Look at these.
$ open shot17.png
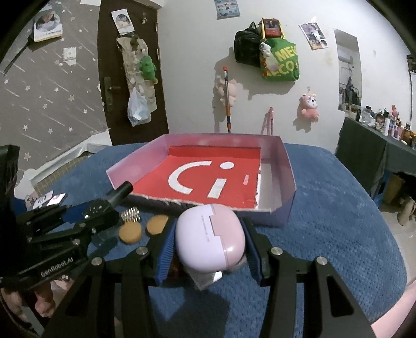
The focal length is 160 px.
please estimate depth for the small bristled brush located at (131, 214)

0.231 meters

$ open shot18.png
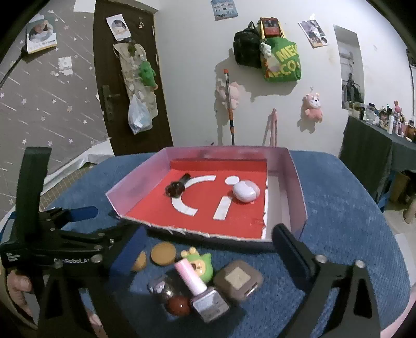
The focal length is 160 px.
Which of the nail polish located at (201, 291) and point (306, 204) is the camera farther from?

point (306, 204)

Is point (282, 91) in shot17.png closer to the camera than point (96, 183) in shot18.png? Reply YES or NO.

NO

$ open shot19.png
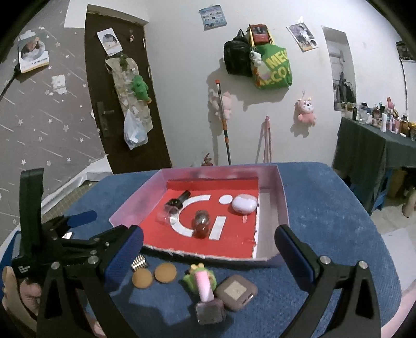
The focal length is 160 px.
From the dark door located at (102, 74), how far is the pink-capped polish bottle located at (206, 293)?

1.311 meters

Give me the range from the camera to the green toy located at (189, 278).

0.187 meters

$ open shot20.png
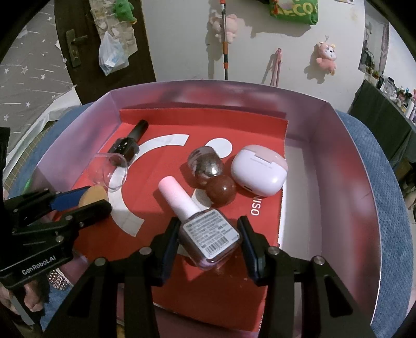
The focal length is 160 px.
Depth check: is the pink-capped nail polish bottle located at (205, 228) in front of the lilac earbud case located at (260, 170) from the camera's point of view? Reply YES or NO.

YES

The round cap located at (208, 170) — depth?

0.137 meters

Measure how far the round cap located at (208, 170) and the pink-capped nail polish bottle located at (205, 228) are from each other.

0.055 meters

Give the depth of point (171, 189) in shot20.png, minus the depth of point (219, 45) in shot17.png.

-0.932 meters

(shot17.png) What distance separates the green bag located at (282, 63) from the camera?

0.878 meters

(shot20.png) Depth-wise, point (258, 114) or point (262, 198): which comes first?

point (262, 198)

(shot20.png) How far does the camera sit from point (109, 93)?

0.193 meters

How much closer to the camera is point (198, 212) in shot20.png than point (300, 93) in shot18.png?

0.957 meters

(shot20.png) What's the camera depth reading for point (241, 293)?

0.095 meters

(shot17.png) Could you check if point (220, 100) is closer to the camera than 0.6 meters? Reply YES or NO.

NO

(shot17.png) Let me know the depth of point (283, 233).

0.199 meters

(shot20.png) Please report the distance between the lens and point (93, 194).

0.138 meters

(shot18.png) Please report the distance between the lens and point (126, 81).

0.913 meters

